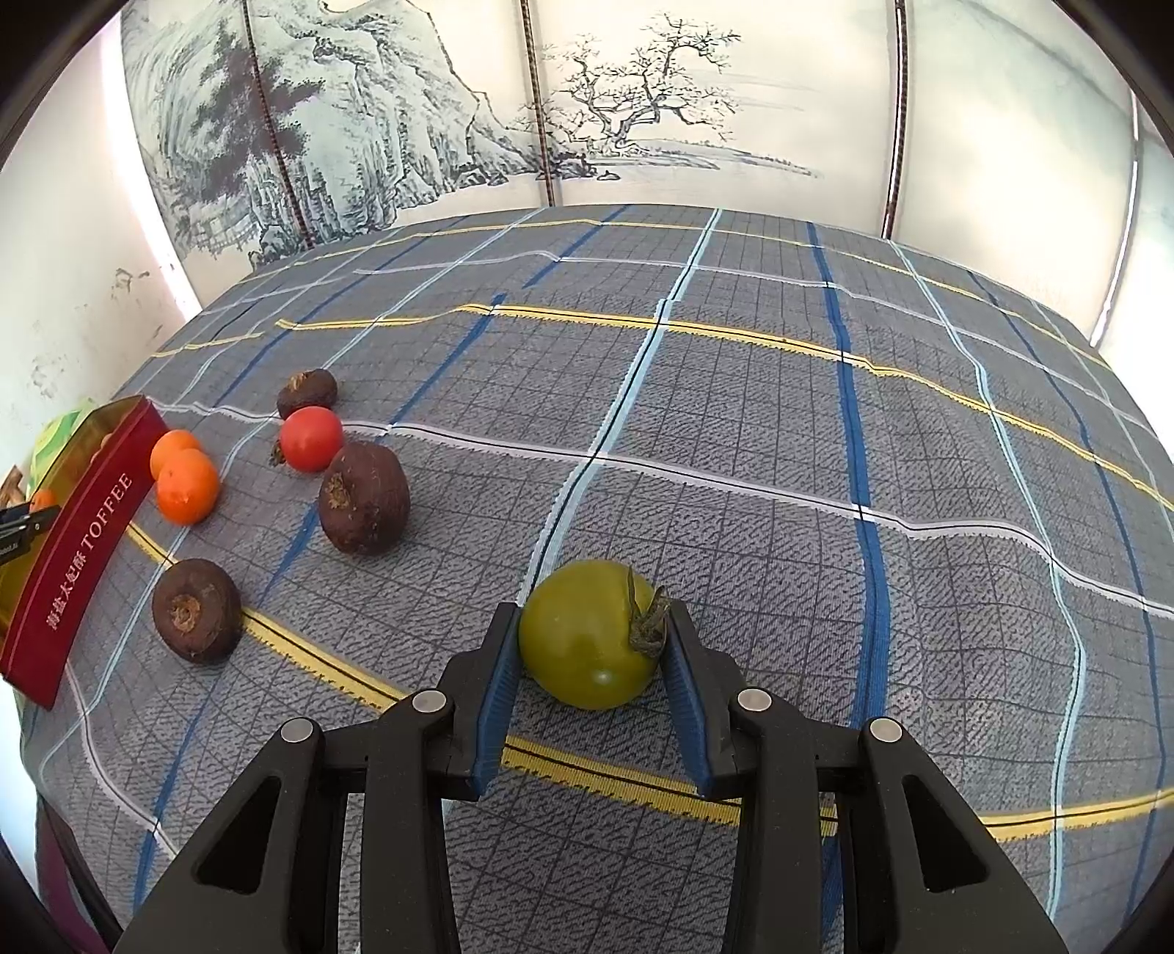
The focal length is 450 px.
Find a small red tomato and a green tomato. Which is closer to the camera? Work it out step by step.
Small red tomato: at (310, 439), depth ≈ 17.2 cm
Green tomato: at (588, 633), depth ≈ 10.2 cm
Comparison: 10.2 < 17.2
Closer: green tomato
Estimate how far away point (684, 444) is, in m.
0.176
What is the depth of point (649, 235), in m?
0.356
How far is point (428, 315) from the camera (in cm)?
28.0
